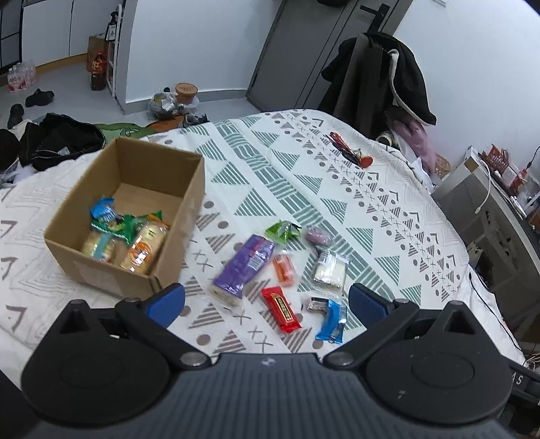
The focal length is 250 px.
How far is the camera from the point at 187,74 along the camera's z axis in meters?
1.294

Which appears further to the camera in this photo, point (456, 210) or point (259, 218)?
point (456, 210)

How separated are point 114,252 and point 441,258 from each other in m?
0.720

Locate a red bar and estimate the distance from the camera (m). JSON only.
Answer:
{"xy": [280, 309], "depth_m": 0.323}

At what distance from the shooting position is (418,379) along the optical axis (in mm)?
45

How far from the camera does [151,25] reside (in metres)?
0.880

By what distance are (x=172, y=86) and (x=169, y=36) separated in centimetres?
34.3

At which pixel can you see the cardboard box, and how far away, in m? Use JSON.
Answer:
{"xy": [175, 233], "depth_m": 0.274}

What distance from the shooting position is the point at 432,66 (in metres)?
0.805

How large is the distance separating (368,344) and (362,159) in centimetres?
69.4

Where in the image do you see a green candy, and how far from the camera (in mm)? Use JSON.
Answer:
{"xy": [283, 231], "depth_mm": 410}

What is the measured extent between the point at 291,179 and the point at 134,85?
1215mm

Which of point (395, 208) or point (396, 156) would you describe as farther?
point (396, 156)

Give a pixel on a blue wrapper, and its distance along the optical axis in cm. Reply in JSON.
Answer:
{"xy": [331, 320], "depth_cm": 32.6}

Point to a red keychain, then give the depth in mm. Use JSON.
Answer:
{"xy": [350, 153], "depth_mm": 695}

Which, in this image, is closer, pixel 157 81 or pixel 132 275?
pixel 132 275

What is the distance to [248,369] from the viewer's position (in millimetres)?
56

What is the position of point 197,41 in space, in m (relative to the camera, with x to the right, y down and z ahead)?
(-0.408, -1.069, 1.142)

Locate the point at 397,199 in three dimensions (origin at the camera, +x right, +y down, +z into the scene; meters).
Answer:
(0.369, -0.072, 0.647)

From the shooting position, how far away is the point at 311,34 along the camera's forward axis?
1181 mm

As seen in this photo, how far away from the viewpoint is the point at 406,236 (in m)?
0.546

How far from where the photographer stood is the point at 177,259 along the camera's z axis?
29.4cm

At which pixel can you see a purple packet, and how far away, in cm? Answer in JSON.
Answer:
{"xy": [246, 264], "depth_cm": 34.6}
